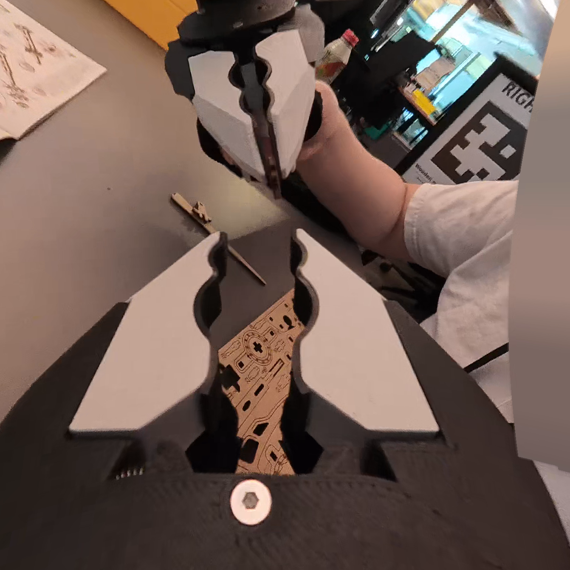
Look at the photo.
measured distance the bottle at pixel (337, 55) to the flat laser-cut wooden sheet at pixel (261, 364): 84.8 cm
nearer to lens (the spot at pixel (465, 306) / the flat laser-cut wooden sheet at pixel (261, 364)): the flat laser-cut wooden sheet at pixel (261, 364)
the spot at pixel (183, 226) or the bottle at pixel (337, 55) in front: the spot at pixel (183, 226)
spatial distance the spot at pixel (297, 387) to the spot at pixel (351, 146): 34.9 cm
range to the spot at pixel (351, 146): 36.9 cm
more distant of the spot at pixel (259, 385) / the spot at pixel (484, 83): the spot at pixel (484, 83)
